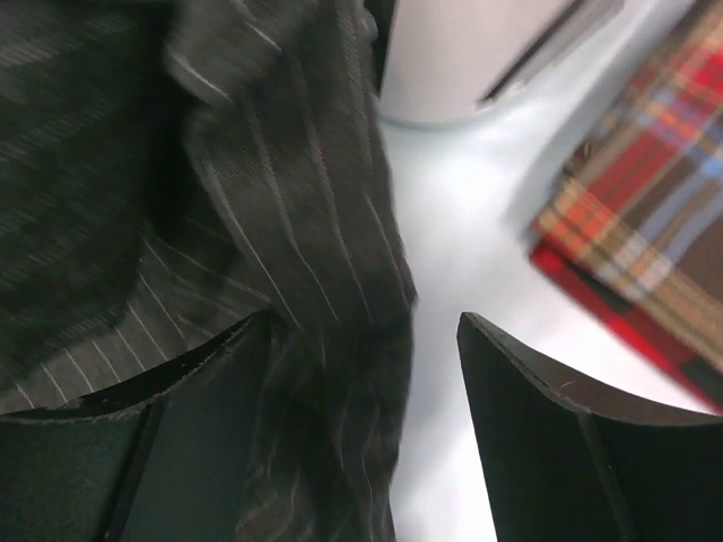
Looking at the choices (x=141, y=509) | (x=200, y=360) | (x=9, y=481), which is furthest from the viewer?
(x=200, y=360)

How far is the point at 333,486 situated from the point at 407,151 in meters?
0.17

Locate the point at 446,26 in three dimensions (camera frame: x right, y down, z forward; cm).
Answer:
(2.7, -8.2, 14.9)

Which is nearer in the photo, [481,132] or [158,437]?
[158,437]

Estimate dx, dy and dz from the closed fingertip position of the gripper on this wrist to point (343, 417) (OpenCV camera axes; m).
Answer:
(-0.008, 0.045, 0.029)

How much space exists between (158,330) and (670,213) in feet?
0.78

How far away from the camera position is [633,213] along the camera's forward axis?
190mm

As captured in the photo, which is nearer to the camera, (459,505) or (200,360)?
(200,360)

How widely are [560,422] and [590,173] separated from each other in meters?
0.15

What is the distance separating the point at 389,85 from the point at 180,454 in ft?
0.56

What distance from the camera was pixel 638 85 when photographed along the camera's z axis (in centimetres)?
21.3

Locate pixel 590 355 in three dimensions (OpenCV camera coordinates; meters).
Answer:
(0.121, 0.048, 0.236)

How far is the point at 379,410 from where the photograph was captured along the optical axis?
0.18 m

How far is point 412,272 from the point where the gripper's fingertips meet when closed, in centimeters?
8.8

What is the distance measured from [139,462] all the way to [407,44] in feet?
0.52

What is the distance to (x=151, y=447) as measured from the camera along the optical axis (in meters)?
0.07

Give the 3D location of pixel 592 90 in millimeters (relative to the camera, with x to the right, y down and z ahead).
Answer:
(137, -106, 265)

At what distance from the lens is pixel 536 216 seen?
0.25 m

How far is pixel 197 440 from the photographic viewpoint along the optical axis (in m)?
0.09

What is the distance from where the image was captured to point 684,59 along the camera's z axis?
20.2cm

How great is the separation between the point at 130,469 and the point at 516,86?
0.22 meters

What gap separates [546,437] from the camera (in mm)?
78

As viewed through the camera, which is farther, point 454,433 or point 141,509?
point 454,433

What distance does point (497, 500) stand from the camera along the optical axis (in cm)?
10.8

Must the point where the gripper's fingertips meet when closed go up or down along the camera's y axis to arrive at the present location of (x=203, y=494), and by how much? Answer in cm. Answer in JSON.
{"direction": "down", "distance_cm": 3.1}

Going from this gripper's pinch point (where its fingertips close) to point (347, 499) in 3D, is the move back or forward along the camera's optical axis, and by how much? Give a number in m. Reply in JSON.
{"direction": "forward", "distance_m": 0.033}

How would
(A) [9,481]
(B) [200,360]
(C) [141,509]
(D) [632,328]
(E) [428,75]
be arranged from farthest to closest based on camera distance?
(D) [632,328]
(E) [428,75]
(B) [200,360]
(C) [141,509]
(A) [9,481]
